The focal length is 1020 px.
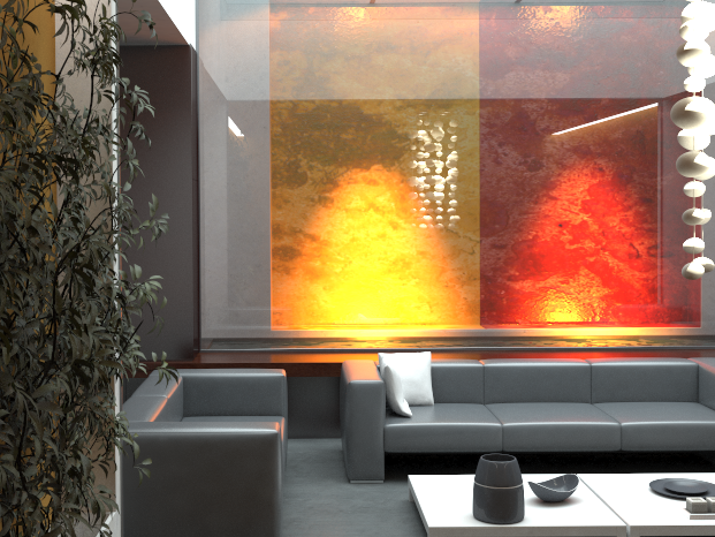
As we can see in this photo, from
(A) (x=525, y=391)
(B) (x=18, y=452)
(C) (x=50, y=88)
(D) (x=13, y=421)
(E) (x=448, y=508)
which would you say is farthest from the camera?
(A) (x=525, y=391)

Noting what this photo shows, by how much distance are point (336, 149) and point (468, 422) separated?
8.70 ft

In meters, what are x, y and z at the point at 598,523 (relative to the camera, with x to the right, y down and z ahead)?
(1.22, 1.29, 5.31)

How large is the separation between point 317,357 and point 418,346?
2.93ft

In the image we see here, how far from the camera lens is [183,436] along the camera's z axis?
505cm

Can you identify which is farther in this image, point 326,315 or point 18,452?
point 326,315

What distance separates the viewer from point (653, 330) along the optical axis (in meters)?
8.43

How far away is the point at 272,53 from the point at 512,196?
88.8 inches

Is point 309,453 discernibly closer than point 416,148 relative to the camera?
Yes

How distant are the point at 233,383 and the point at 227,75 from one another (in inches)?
105

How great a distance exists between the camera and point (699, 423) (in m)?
6.68

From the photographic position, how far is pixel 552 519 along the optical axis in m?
5.38

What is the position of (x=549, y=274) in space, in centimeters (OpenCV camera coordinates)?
(155, 5, 836)

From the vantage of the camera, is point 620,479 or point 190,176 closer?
point 620,479

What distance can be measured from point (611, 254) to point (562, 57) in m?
1.64

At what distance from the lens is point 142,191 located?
7661 mm

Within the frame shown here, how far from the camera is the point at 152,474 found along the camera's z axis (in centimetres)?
503

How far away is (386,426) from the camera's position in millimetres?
6573

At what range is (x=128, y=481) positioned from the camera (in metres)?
5.03

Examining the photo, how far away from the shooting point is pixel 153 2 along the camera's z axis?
237 inches

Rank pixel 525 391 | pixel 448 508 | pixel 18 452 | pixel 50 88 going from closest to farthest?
1. pixel 18 452
2. pixel 50 88
3. pixel 448 508
4. pixel 525 391

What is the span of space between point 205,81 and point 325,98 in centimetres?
97

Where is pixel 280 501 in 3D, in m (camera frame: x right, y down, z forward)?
(-0.39, 1.16, 5.12)
